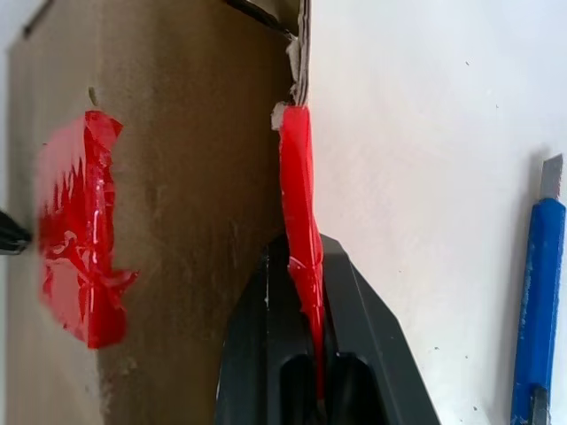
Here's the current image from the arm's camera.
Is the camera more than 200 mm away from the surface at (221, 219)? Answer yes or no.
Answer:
no
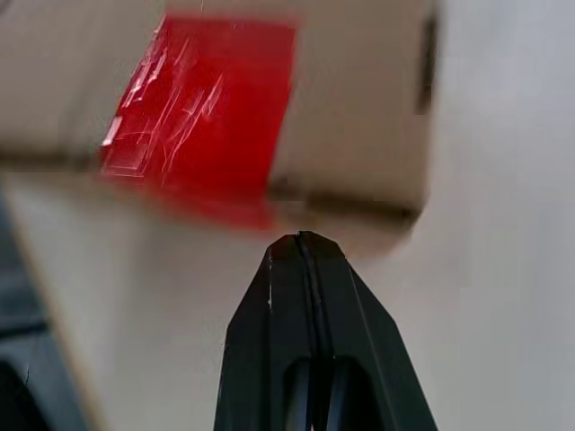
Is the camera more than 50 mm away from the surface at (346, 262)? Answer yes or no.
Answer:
yes
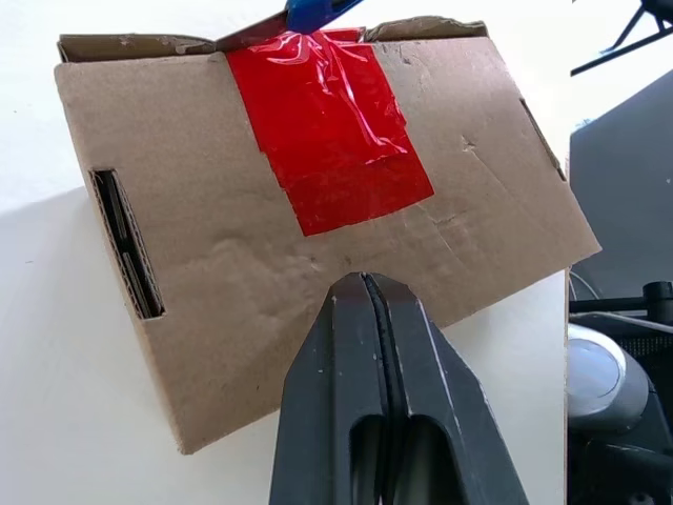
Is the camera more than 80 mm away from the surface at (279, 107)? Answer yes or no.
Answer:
yes
